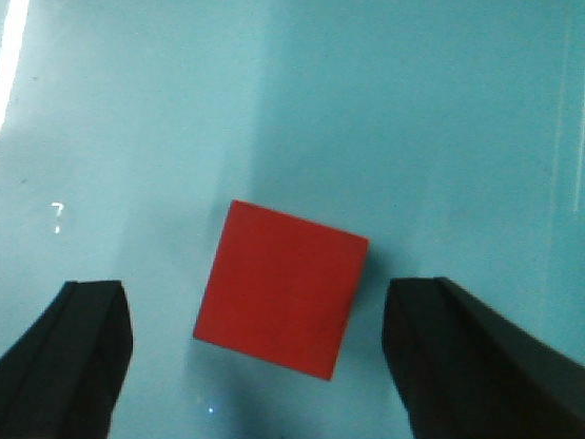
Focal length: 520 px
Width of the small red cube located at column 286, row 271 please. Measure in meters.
0.037
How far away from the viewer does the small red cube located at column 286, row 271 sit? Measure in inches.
5.4
